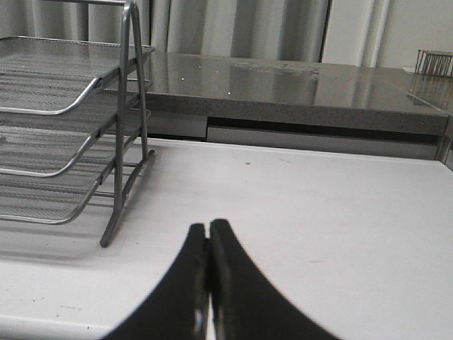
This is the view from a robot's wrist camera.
> Compute the distance along the gripper's forward axis from the finger tips to the rack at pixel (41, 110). I need it in centimeters.
26.5 centimetres
> How far do the fingertips need to slide left or right to match up with the rack (centimeters)?
left by 16.3 centimetres
